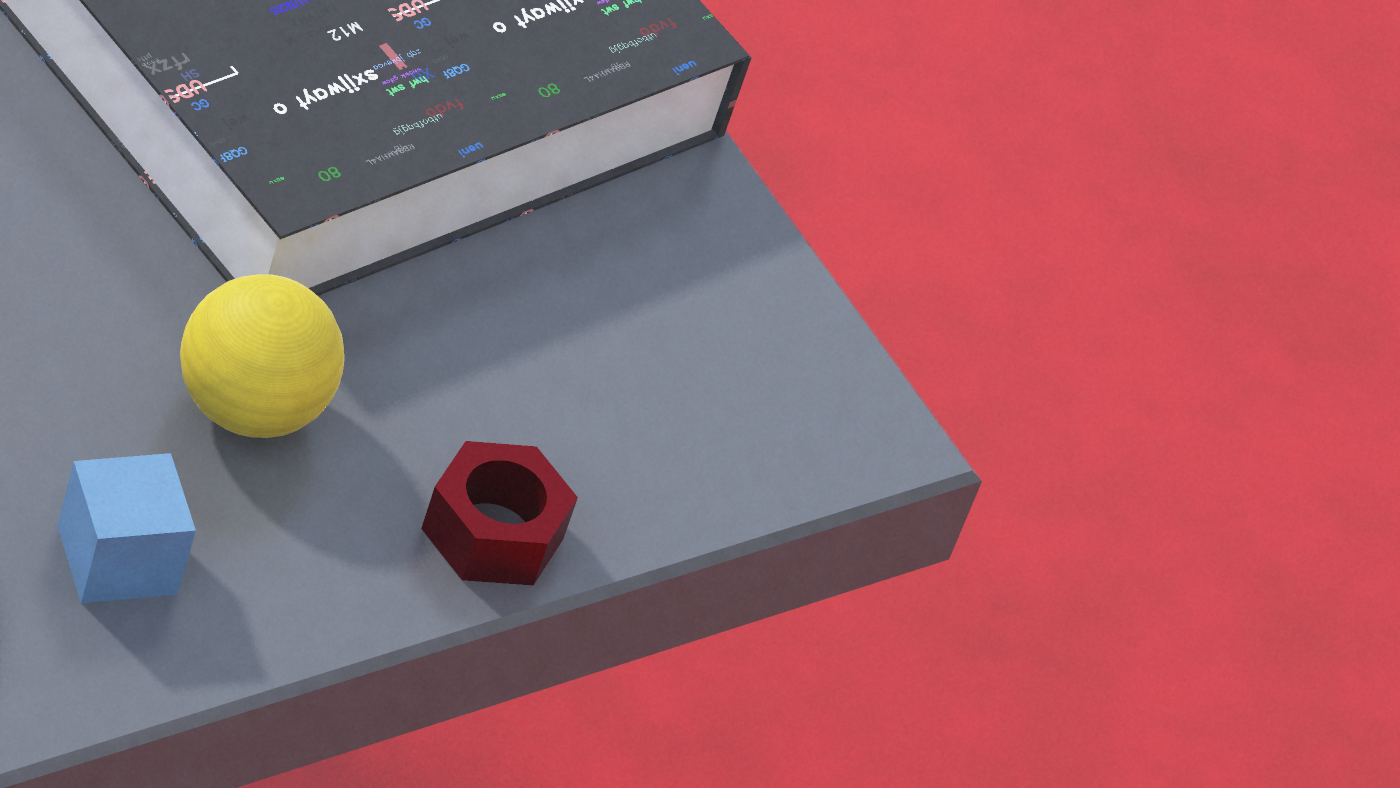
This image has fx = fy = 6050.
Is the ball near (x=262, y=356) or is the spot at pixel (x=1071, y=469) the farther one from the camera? The spot at pixel (x=1071, y=469)
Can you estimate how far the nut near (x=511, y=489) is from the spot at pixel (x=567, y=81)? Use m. ~0.10 metres
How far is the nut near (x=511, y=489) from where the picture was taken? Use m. ~1.23 metres
